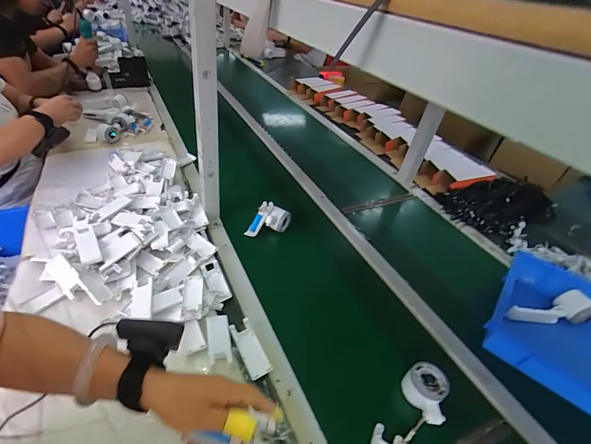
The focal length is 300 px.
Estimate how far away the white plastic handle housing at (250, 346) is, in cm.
55.8
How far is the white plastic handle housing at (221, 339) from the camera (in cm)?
55.6
